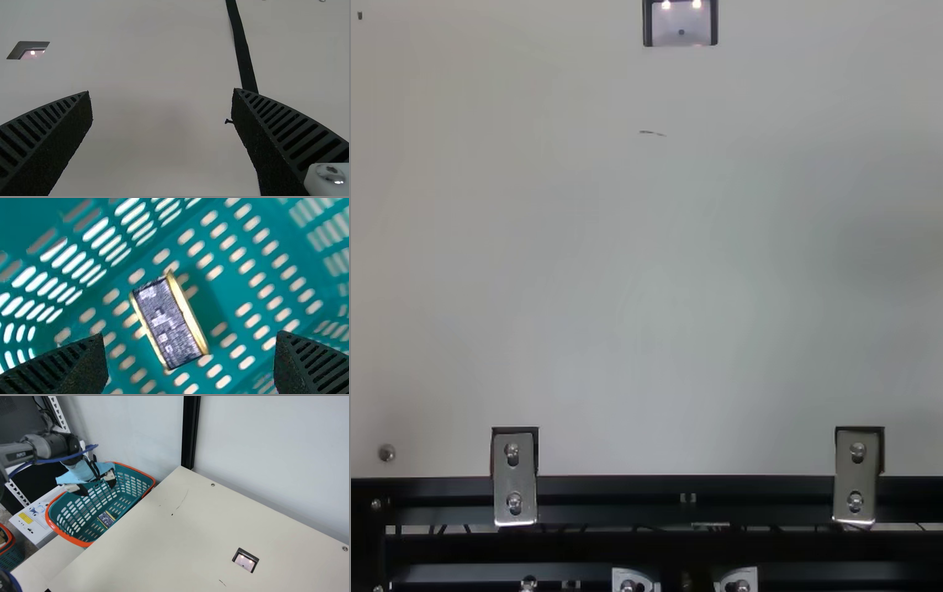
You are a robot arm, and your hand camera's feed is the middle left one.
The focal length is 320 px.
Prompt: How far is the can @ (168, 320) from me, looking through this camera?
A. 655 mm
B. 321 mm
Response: B. 321 mm

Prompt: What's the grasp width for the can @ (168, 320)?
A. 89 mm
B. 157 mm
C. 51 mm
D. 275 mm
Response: C. 51 mm

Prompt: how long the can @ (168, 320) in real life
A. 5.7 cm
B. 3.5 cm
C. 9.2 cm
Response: C. 9.2 cm

